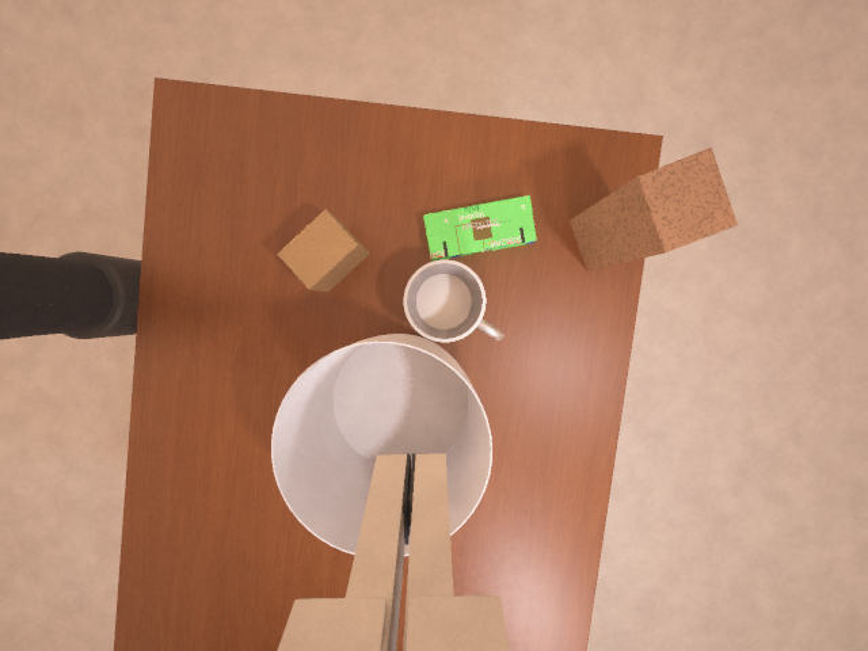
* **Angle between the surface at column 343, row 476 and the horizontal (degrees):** 87
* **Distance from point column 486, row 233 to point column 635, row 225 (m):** 0.14
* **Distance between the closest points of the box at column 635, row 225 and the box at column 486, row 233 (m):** 0.04
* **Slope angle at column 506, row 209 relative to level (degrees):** 0
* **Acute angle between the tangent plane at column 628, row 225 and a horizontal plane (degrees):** 90
